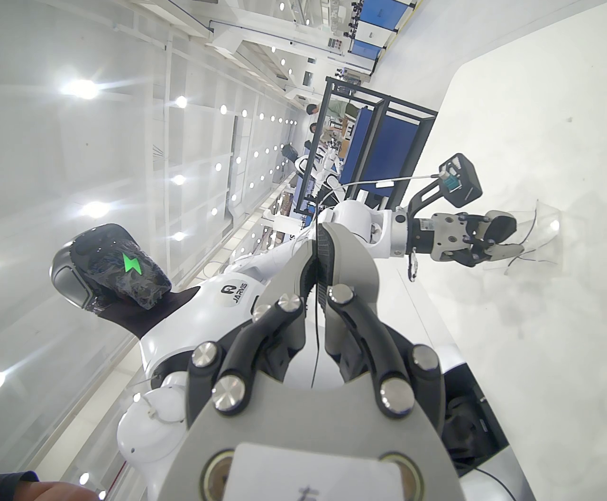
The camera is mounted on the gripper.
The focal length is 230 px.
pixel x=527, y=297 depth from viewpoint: 31.2 centimeters
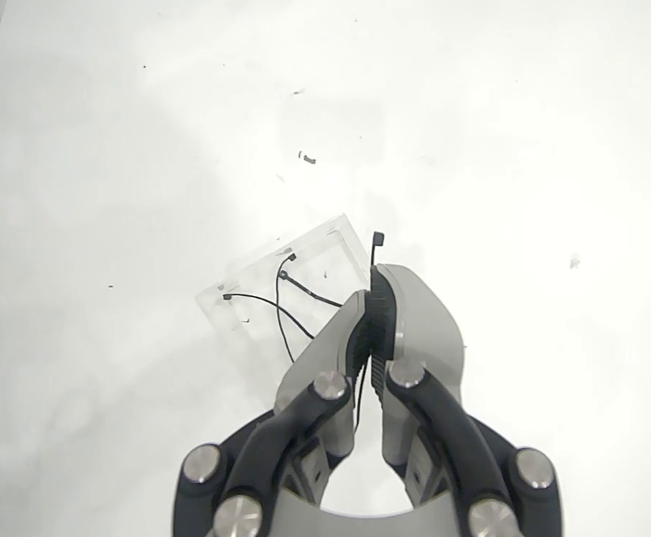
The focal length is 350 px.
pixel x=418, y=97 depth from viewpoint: 21.8 centimeters
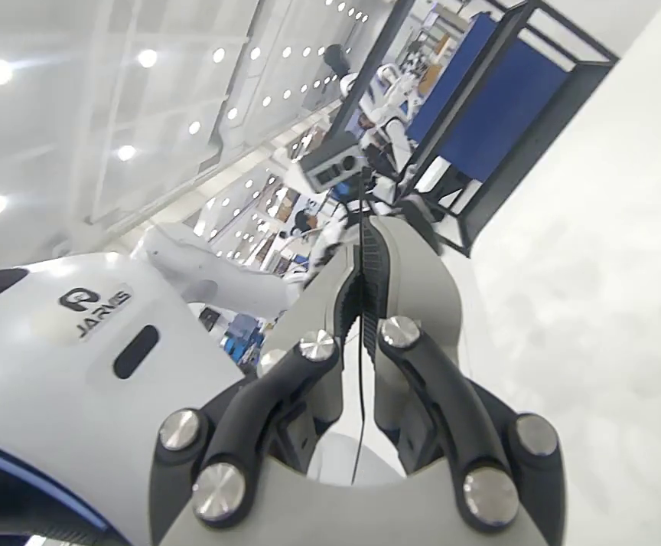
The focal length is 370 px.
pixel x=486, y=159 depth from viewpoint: 161.1 centimeters
